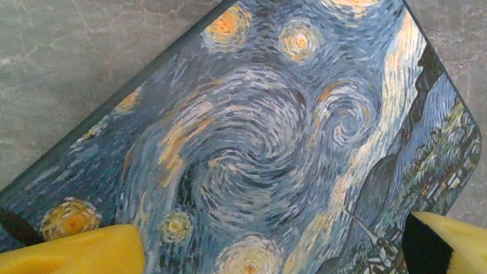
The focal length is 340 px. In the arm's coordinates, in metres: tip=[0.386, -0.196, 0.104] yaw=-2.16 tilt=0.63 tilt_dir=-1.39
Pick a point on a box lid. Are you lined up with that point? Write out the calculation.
Box lid: at (278, 121)
Where the gripper would land if it went straight down: (245, 213)
Gap right in the image ≈ 0.011 m
Gap up in the image ≈ 0.029 m
Image right, in the arm's axes = (cos(yaw), sin(yaw)) = (cos(-2.16), sin(-2.16)) = (-0.556, -0.831)
Image up, in the arm's axes = (-sin(yaw), cos(yaw)) = (0.831, -0.556)
Move = gap right × image right + gap up × image up = 0.011 × (-0.556, -0.831) + 0.029 × (0.831, -0.556) = (0.018, -0.025) m
New position = tip + move = (0.386, -0.196) + (0.018, -0.025) = (0.404, -0.221) m
Length of the move = √(0.018² + (-0.025)²) = 0.031 m
Lined up (within 0.02 m)? 0.031 ≥ 0.02, so no
